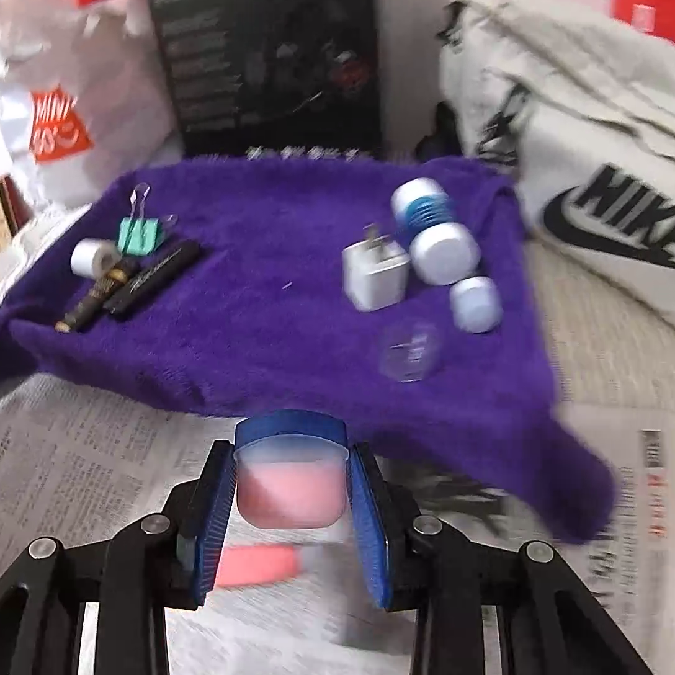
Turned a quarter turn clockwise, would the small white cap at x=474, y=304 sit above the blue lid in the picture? no
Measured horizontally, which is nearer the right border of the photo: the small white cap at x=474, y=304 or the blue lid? the small white cap
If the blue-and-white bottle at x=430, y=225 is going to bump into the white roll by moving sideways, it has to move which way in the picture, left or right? left
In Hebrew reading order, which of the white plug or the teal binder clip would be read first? the white plug
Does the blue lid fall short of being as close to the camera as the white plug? no
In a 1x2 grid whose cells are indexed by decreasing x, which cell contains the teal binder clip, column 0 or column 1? column 1
